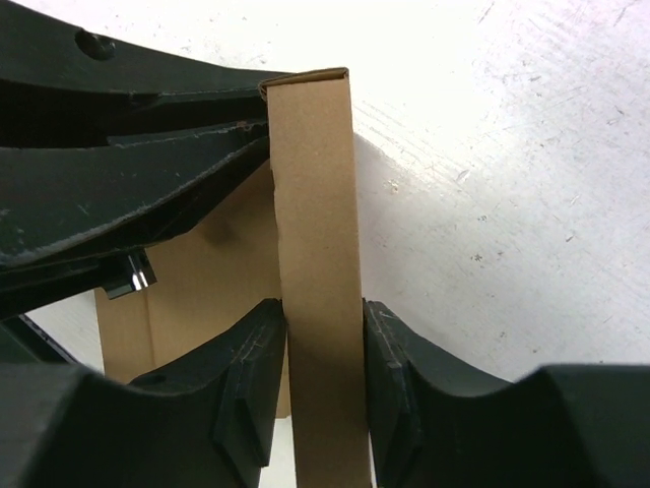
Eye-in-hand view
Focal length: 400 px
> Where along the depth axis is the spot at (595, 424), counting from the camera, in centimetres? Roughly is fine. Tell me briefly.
From where the picture was taken, the spot at (595, 424) is about 3 centimetres away.
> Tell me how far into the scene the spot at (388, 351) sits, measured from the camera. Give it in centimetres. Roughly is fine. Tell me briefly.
Relative to the camera, the spot at (388, 351) sits at a depth of 9 centimetres.
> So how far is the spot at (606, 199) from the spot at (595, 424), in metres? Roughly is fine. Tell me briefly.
The spot at (606, 199) and the spot at (595, 424) are 0.18 metres apart.
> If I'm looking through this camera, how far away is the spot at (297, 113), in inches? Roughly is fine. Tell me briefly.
Along the camera's viewing axis, the spot at (297, 113) is 4 inches out.
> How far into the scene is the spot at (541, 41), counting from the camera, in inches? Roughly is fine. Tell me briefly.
The spot at (541, 41) is at a depth of 7 inches.
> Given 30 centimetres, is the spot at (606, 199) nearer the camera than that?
yes
